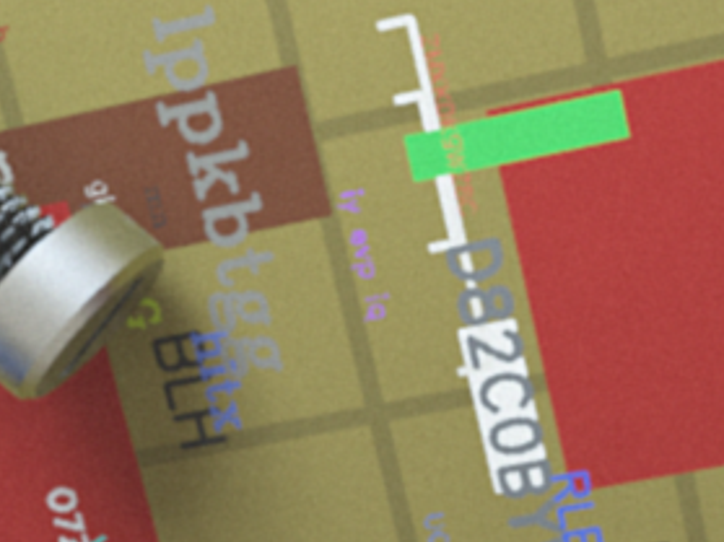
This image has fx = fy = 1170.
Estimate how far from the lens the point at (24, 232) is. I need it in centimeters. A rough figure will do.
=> 23 cm
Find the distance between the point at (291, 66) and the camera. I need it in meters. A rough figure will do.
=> 0.23 m
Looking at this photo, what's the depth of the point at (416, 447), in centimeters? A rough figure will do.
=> 25 cm
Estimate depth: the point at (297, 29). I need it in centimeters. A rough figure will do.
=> 23 cm
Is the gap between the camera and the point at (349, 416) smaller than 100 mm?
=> no
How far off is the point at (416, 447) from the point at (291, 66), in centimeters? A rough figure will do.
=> 8 cm
